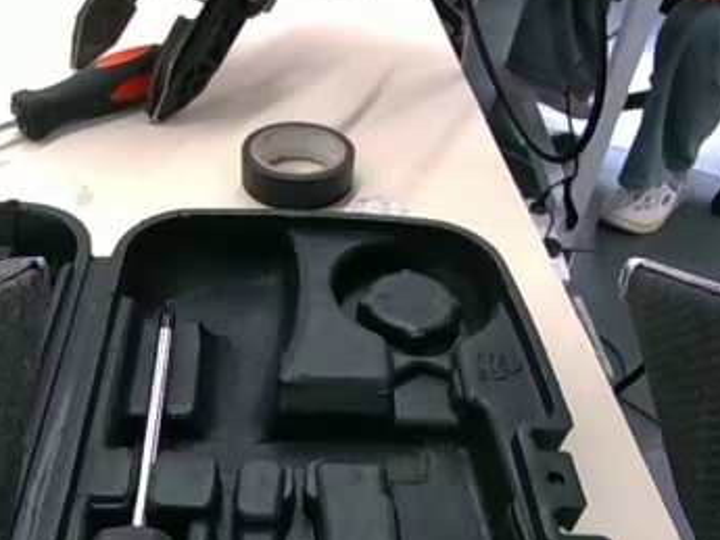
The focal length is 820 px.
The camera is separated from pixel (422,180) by 16.3 in.
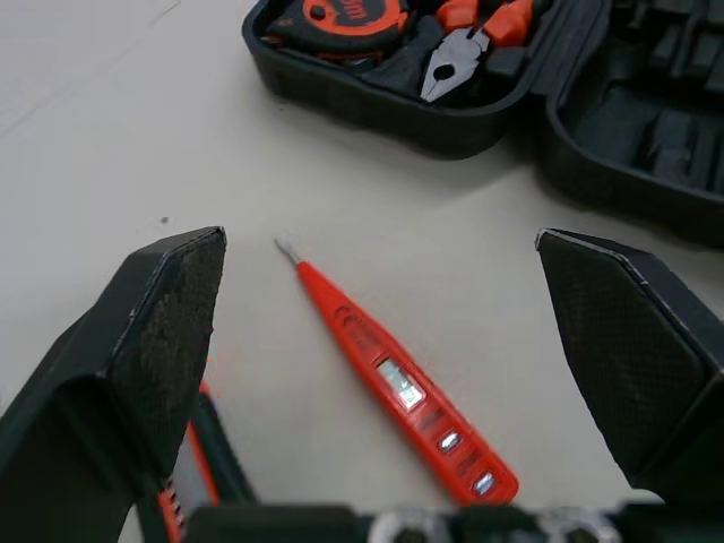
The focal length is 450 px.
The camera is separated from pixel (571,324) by 3.3 in.
